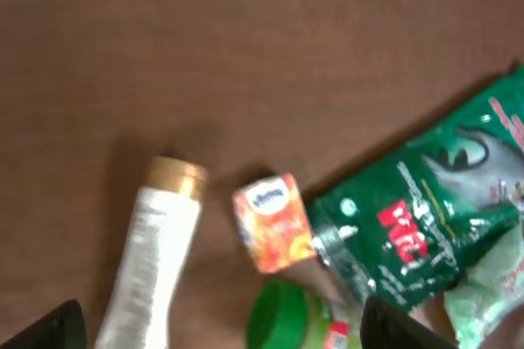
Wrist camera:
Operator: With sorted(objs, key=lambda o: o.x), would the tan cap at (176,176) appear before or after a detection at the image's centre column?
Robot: before
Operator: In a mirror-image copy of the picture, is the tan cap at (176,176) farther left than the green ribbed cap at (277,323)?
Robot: no
